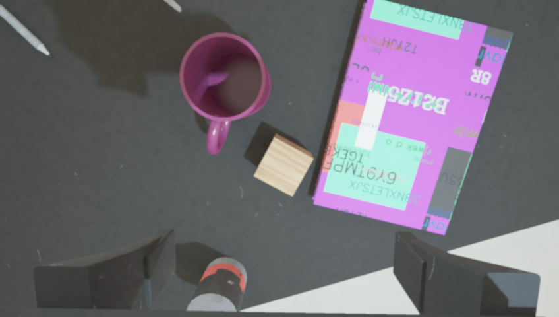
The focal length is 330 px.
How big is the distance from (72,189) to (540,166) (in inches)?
21.36

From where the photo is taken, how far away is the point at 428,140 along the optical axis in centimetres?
35.0

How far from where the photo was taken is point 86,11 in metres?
0.355

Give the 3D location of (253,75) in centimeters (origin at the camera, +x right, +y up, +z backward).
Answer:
(-2.8, 9.0, -35.8)

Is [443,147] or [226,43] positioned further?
[443,147]

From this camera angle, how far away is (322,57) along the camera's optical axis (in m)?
0.358

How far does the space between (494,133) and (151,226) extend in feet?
1.341

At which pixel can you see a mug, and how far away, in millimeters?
(223,82), 360 millimeters

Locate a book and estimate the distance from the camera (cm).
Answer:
(409, 115), 34.7 cm

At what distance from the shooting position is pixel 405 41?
1.098 feet

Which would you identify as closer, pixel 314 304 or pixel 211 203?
pixel 211 203

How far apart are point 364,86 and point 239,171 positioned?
16.7 centimetres

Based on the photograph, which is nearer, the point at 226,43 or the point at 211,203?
the point at 226,43

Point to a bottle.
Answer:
(220,287)

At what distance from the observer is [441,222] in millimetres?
365

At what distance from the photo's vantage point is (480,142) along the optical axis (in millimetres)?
368

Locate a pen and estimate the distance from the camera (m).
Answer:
[23, 30], 0.352 m

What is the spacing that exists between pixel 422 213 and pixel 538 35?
0.739 ft

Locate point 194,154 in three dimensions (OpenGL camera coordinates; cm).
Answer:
(-9.8, 0.5, -37.8)

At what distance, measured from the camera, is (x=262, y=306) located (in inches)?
45.83

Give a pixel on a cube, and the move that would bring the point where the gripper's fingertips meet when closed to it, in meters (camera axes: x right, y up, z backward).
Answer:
(284, 165), offset (0.003, 0.035, -0.185)

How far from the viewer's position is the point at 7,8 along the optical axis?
0.357 m
